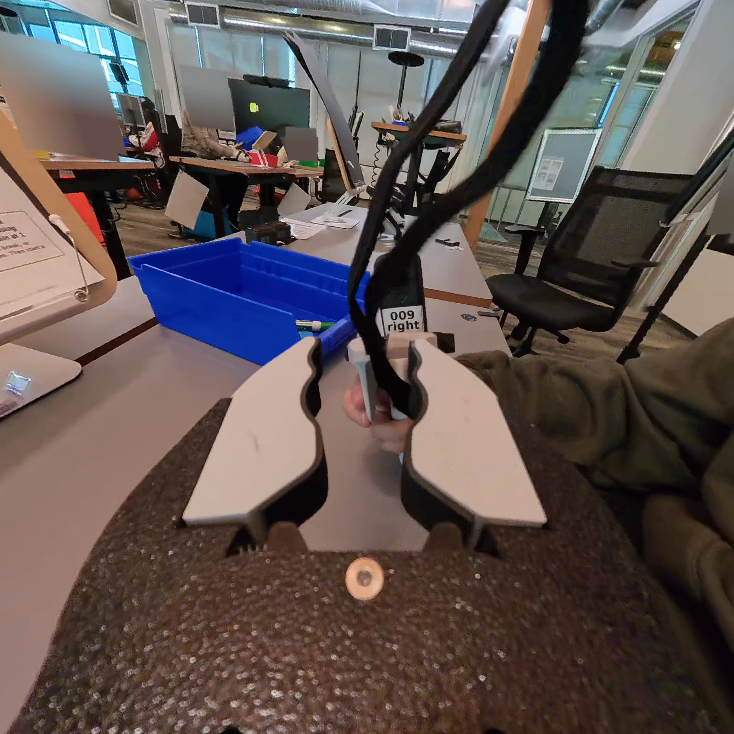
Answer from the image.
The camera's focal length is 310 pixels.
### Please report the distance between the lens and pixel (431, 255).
Roughly 1045 mm from the viewpoint.

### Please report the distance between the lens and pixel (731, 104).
Roughly 2641 mm from the viewpoint.

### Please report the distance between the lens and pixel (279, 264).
Roughly 568 mm from the viewpoint.

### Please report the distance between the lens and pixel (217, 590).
Roughly 47 mm from the viewpoint.

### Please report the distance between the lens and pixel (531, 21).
Roughly 2797 mm from the viewpoint.

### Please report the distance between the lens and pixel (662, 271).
Roughly 3090 mm from the viewpoint.

